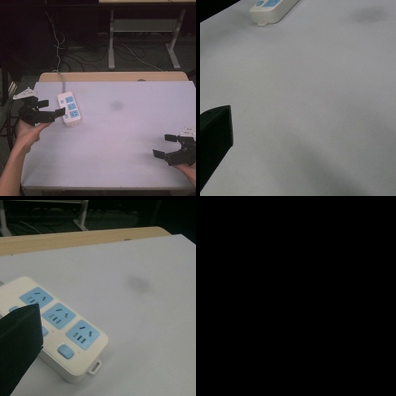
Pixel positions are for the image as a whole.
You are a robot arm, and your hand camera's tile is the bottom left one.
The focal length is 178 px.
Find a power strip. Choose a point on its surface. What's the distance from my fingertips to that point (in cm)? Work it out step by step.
Where the fingertips would meet: at (127, 309), depth ≈ 11.4 cm
Power strip: at (49, 324), depth ≈ 22.6 cm
Ahead = object depth − fingertip depth = 22.6 − 11.4 = 11.2 cm
Right of the fingertips ≈ -9.0 cm
Down from the fingertips ≈ 2.6 cm
Total distance = √(ahead² + right² + down²) = √(11.2² + (-9.0)² + 2.6²) = 14.6 cm
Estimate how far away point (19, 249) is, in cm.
37.9
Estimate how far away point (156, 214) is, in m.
1.455
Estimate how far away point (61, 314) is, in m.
0.242
